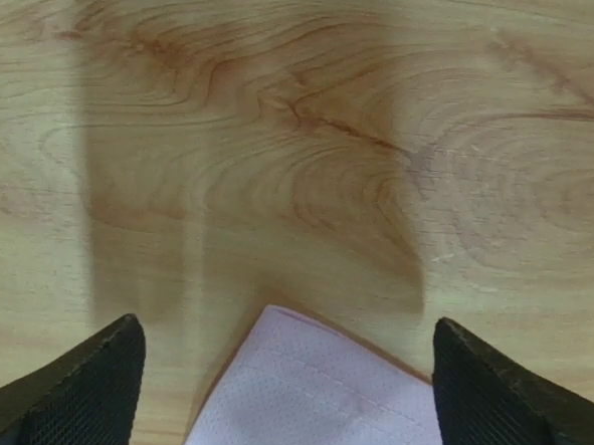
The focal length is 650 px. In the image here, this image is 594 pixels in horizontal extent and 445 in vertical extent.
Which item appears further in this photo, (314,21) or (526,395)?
(314,21)

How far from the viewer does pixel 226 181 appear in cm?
14.4

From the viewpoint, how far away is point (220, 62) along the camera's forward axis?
0.443ft

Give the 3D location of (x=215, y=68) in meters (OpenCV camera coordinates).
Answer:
(-0.017, -0.031, 0.135)

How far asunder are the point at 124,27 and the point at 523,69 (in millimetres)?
83

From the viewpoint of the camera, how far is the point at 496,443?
0.329 ft

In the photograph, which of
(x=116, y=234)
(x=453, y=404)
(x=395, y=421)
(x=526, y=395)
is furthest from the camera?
(x=395, y=421)

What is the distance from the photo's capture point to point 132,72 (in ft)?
0.44

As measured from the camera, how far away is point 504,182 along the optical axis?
0.15m

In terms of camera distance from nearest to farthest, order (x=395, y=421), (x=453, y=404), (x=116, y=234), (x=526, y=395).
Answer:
(x=526, y=395)
(x=453, y=404)
(x=116, y=234)
(x=395, y=421)

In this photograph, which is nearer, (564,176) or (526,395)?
(526,395)

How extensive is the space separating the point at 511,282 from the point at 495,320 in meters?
0.01

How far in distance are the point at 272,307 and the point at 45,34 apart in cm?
7.7

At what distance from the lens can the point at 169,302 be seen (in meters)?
0.15

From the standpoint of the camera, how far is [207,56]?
0.441ft

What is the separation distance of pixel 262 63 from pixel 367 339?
71 millimetres

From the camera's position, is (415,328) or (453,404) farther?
(415,328)

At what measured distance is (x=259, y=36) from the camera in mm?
133

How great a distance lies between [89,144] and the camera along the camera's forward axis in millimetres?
139

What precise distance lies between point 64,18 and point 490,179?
0.316ft

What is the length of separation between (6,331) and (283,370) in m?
0.07

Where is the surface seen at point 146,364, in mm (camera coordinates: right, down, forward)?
(-37, 35, 159)

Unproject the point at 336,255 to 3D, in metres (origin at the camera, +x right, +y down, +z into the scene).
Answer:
(0.009, 0.008, 0.152)
